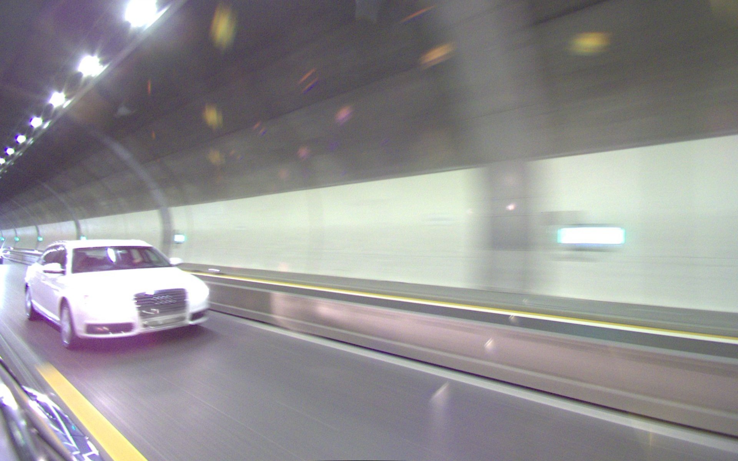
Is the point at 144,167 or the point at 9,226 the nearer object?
the point at 144,167

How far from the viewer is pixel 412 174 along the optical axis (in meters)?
10.7

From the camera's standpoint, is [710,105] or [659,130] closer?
[710,105]

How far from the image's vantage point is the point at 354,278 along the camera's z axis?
1198 centimetres

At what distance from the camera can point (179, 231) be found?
21224mm

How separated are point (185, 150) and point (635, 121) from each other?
1632cm

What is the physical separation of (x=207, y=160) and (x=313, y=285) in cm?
870

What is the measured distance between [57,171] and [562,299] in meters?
34.1

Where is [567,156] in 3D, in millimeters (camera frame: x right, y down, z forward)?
(4317, -1495, 8124)

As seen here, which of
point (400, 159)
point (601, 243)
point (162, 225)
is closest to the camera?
point (601, 243)

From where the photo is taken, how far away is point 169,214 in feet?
71.6

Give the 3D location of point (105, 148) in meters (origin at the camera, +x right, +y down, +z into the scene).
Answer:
(-14.14, -4.33, 21.05)

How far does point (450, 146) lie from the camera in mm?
9757

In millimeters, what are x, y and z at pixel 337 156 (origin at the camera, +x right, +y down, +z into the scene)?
(-807, -2228, 12136)

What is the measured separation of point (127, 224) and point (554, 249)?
27.4m

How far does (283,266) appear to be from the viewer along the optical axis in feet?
48.0

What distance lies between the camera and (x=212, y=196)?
59.4 feet

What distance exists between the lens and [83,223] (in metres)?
33.8

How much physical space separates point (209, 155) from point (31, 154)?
64.6 ft

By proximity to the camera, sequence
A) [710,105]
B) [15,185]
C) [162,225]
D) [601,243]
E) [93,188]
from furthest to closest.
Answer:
[15,185] > [93,188] > [162,225] > [601,243] > [710,105]

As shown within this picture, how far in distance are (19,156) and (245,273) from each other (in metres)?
24.8

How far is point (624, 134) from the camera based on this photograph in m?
7.40
